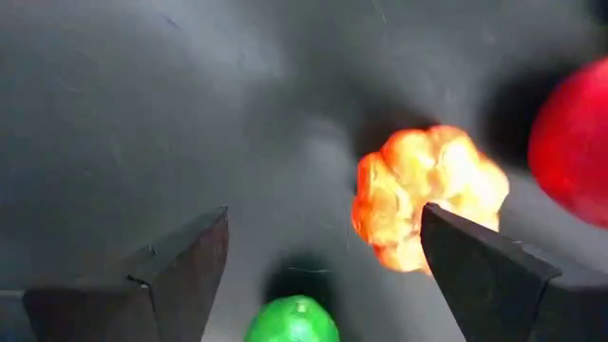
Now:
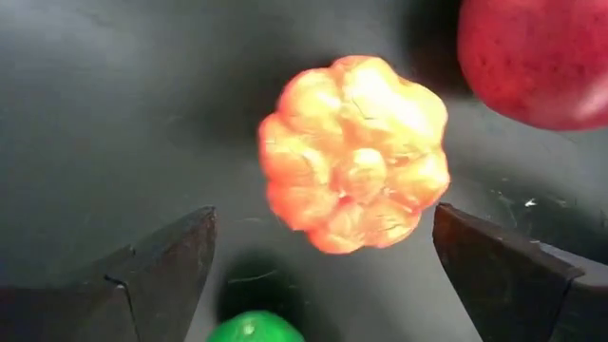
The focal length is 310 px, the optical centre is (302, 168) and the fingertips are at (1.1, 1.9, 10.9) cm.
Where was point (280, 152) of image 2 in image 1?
[378, 185]
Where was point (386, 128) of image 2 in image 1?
[461, 192]
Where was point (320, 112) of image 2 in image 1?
[416, 166]
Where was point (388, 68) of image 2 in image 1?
[471, 146]
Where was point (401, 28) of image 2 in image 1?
[482, 113]
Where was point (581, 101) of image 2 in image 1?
out of view
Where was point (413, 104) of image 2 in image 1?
[485, 178]
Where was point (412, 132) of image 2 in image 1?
[481, 199]
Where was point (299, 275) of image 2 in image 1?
[345, 278]
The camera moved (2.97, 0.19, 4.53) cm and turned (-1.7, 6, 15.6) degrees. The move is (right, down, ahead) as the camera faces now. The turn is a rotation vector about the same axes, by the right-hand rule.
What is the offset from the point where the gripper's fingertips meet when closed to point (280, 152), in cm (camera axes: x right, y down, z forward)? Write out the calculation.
Match in image 1: (378, 185)
Lens distortion: small
Corrected for the turn = (378, 185) rotated by (1.7, -6, -15.6) degrees = (345, 159)
Parallax in x = 345 − 280 = 65 px
Pixels from centre = 345 − 302 = 43 px
Depth = (focal length × move right − pixels from centre × move ahead) / parallax = (310 × 2.97 − 43 × 4.53) / 65 = (920.7 − 194.79) / 65 = 725.91 / 65 = 11.2 cm
Right of the camera = (x − centre x) × depth / focal length = (280 − 302) × 11.2 / 310 = -0.8 cm
Down from the camera = (y − centre y) × depth / focal length = (152 − 168) × 11.2 / 310 = -0.6 cm
From the fingertips = (right, down, depth) − fingertips = (-0.8, -0.6, 11.2) − (1.1, 1.9, 10.9) = (-1.9, -2.5, 0.3) cm
Is that point where the fingertips would close? no
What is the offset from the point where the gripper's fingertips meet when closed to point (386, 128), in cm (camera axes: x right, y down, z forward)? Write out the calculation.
Match in image 1: (461, 192)
Lens distortion: small
Corrected for the turn = (461, 192) rotated by (1.7, -6, -15.6) degrees = (422, 145)
Parallax in x = 422 − 386 = 36 px
Pixels from centre = 422 − 302 = 120 px
Depth = (focal length × move right − pixels from centre × move ahead) / parallax = (310 × 2.97 − 120 × 4.53) / 36 = (920.7 − 543.6) / 36 = 377.1 / 36 = 10.5 cm
Right of the camera = (x − centre x) × depth / focal length = (386 − 302) × 10.5 / 310 = 2.8 cm
Down from the camera = (y − centre y) × depth / focal length = (128 − 168) × 10.5 / 310 = -1.4 cm
From the fingertips = (right, down, depth) − fingertips = (2.8, -1.4, 10.5) − (1.1, 1.9, 10.9) = (1.7, -3.3, -0.4) cm
Is that point where the fingertips would close? no
